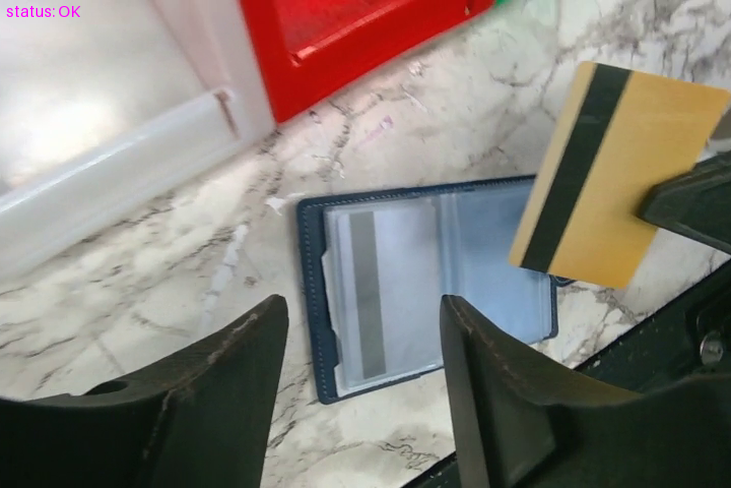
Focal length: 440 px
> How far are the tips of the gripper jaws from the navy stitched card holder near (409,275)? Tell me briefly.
Around 0.089 metres to the navy stitched card holder near (409,275).
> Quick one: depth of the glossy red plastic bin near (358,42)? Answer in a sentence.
It's roughly 0.170 metres from the lens.
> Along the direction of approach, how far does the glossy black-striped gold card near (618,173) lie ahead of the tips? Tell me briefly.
Looks like 0.046 metres.
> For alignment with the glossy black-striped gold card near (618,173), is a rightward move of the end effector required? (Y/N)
Y
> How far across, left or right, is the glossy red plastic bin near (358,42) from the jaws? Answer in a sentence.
It comes to 0.003 metres to the left.
